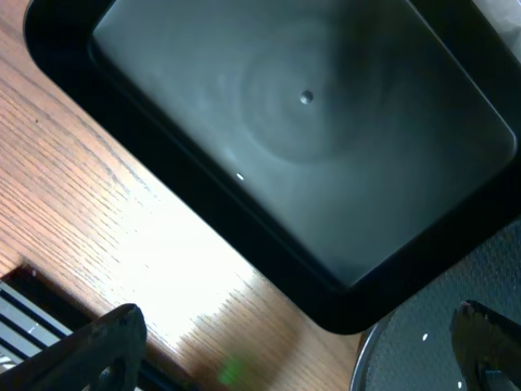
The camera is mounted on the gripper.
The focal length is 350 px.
[request] Is the shallow black tray at <379, 141> leftward or rightward of the gripper?
[reply] In the photo, the shallow black tray at <379, 141> is found to the right of the gripper.
[request] How far should I advance the hand so its fingertips are level with the shallow black tray at <379, 141> in cm?
[reply] The fingertips would draw even with the shallow black tray at <379, 141> after a forward move of 15.8 cm.
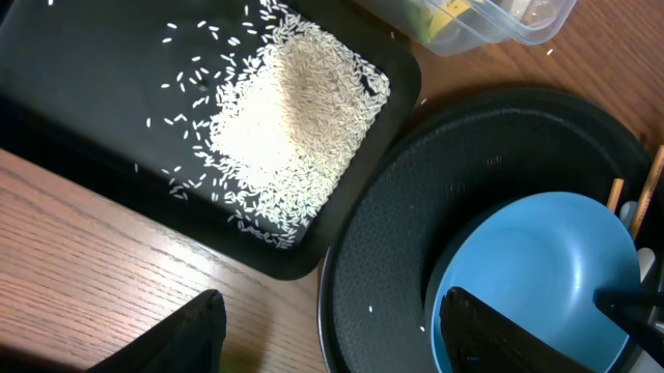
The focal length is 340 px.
[request] Is the shallow black tray at <86, 63> leftward or rightward of the gripper?
[reply] In the photo, the shallow black tray at <86, 63> is found to the left of the gripper.
[request] How far should I advance the hand so its fingertips are level with the shallow black tray at <86, 63> in cm?
[reply] The fingertips would draw even with the shallow black tray at <86, 63> after a forward move of 17.5 cm.
